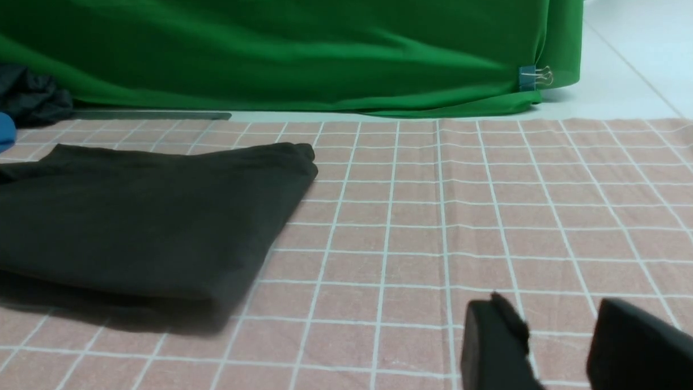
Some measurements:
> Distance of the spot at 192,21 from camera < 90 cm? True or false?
true
